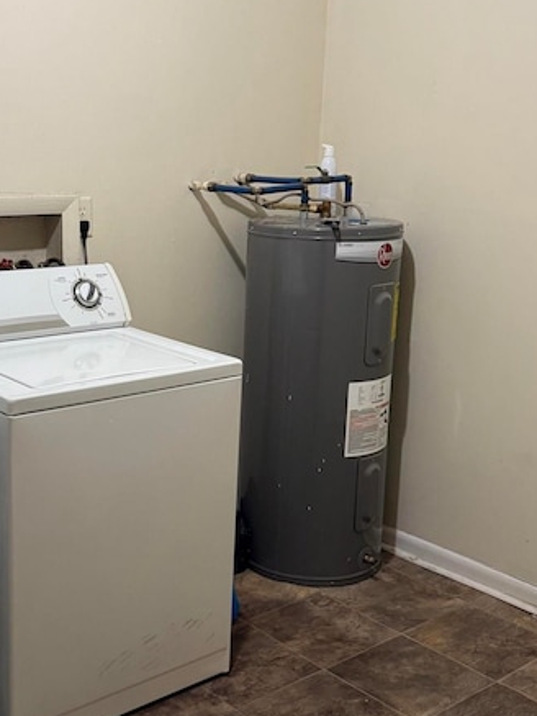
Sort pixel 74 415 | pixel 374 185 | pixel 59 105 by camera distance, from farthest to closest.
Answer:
pixel 374 185
pixel 59 105
pixel 74 415

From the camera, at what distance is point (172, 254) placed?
3003 millimetres

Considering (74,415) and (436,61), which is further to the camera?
(436,61)

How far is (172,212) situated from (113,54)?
1.60 feet

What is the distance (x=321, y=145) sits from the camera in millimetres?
3381

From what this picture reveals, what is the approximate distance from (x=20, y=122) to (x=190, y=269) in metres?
0.73

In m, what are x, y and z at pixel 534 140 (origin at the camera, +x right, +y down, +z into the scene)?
(0.73, -0.60, 2.81)

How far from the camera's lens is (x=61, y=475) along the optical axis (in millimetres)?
2043

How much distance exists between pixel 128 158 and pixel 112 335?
0.57 m

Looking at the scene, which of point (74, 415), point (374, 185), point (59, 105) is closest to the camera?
point (74, 415)

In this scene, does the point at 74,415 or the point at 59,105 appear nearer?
the point at 74,415

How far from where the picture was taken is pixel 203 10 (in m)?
2.94

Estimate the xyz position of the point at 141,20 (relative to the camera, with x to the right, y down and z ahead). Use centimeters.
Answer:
(-36, -96, 280)

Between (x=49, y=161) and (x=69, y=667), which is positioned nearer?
(x=69, y=667)

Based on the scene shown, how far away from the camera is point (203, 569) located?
2393 millimetres

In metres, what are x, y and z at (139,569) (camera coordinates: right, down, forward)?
(-0.30, 0.49, 2.24)

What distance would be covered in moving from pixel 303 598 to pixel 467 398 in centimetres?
78

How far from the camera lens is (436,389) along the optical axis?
3.14 metres

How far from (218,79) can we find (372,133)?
54 centimetres

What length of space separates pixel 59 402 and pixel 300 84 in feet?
5.52

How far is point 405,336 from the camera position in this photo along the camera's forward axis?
10.5ft

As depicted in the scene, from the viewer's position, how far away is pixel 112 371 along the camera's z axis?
2197mm

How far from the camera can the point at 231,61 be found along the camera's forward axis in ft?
9.98
